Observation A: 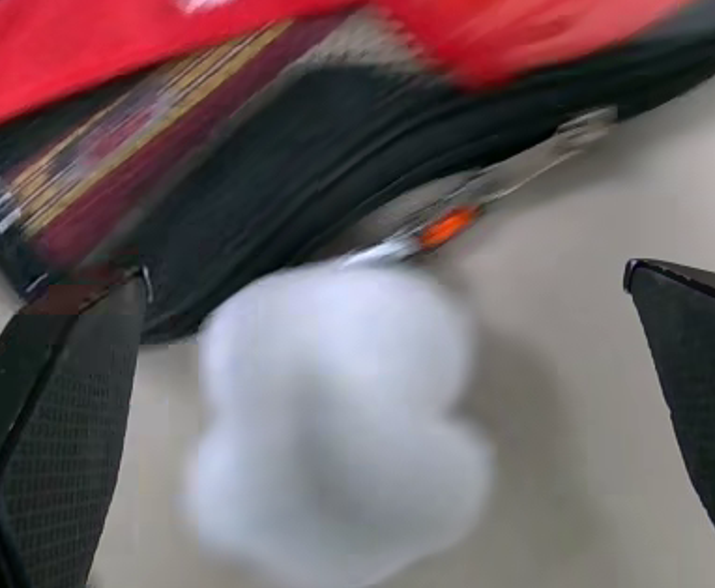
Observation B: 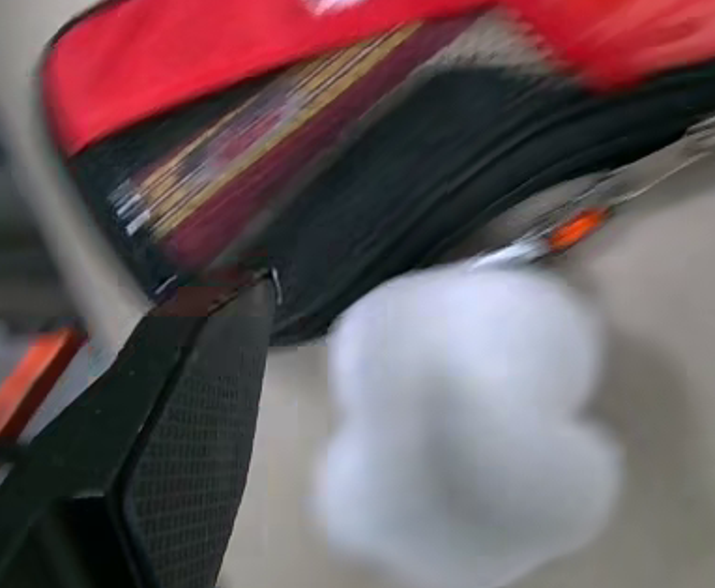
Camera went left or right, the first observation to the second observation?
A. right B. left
B.
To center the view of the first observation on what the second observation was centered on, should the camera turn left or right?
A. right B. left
B.
